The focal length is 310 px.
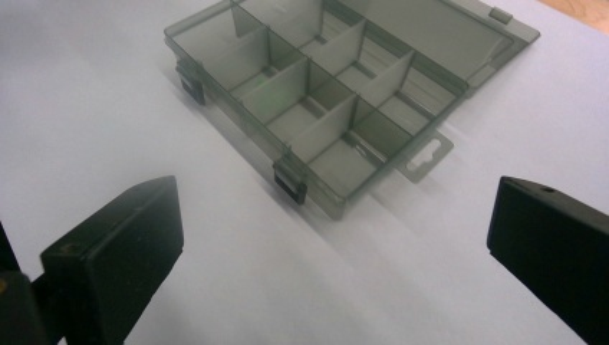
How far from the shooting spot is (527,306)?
0.186 metres

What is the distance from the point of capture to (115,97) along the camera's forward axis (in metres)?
0.262

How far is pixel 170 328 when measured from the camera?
18.0cm

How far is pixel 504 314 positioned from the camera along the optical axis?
0.184m

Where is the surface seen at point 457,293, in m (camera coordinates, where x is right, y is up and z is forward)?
(0.094, -0.074, 0.189)

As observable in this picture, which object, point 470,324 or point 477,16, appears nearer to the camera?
point 470,324

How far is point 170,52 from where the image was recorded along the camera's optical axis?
0.287m

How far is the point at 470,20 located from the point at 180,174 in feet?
1.012

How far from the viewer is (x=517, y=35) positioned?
0.967 feet

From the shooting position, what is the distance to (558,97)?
0.264m

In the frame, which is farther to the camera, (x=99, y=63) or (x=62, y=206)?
(x=99, y=63)

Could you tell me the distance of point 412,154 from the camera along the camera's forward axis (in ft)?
0.634

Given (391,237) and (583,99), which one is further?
(583,99)

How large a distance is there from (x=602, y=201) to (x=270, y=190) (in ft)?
0.767

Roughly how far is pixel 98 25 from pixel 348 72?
249 millimetres

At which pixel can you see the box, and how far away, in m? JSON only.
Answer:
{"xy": [338, 94], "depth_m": 0.224}

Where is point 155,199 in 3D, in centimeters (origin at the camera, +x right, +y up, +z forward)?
(-3.6, -0.7, 7.6)

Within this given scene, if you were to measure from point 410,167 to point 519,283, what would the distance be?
0.319 ft
